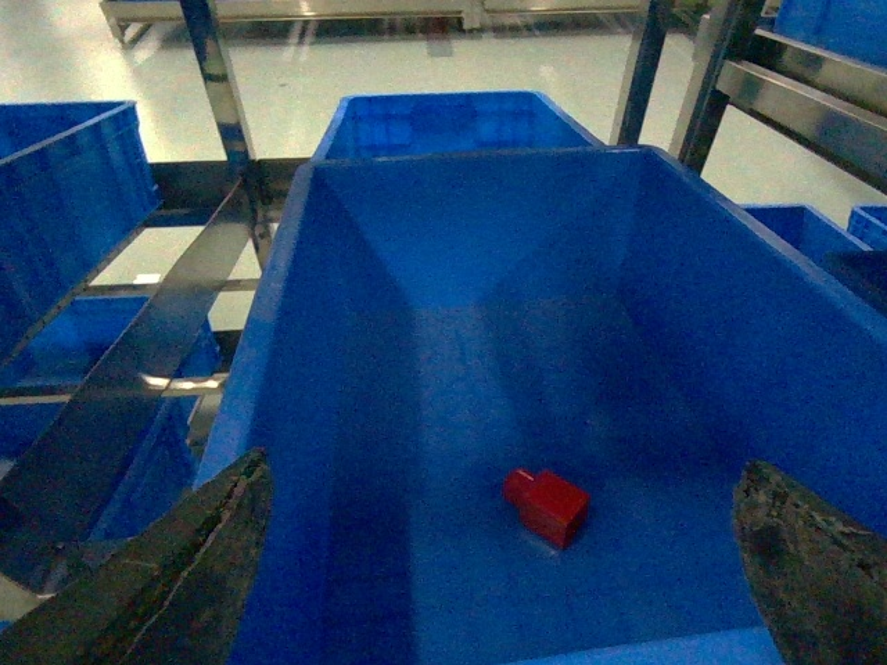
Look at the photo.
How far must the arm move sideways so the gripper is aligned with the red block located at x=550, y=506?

Estimate: 0.057 m right.

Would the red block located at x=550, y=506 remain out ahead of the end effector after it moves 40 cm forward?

No.

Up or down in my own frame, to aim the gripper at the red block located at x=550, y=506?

Go down.

